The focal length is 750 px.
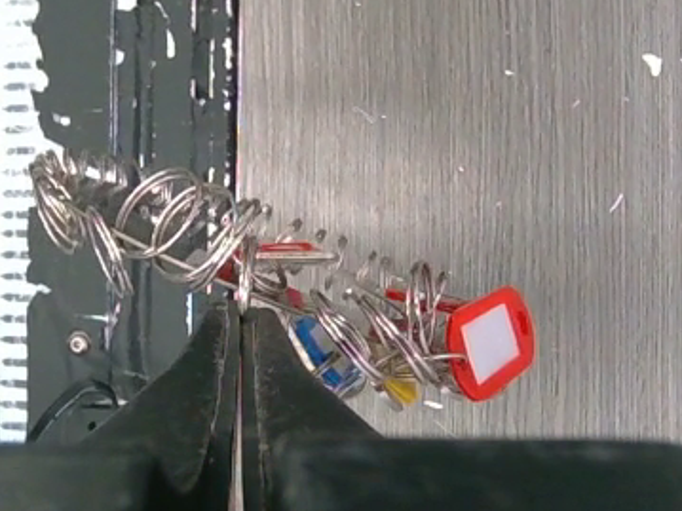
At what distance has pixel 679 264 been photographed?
35.3 centimetres

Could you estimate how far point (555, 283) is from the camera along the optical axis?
0.356 m

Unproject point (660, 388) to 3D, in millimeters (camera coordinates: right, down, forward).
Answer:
(142, 59, 355)

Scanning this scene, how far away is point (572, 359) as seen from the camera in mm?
356

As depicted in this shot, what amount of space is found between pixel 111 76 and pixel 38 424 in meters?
0.180

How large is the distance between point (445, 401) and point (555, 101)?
148 mm

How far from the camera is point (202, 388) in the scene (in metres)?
0.097

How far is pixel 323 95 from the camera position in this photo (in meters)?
0.359

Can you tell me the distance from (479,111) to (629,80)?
0.067 metres

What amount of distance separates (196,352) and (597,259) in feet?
0.915

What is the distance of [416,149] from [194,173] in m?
0.108

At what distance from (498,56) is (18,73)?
23.9 cm

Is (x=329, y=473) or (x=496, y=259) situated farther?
(x=496, y=259)

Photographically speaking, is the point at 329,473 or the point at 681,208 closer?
the point at 329,473

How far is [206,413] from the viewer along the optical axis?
89mm

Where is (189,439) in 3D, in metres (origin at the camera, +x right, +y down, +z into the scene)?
(-0.017, 0.020, 0.080)

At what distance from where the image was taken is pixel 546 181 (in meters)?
0.355

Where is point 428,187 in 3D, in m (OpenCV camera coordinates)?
(0.040, -0.032, 0.358)

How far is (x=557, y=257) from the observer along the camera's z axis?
1.167 feet

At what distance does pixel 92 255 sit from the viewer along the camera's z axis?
365mm

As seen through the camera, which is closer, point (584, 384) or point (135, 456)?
point (135, 456)
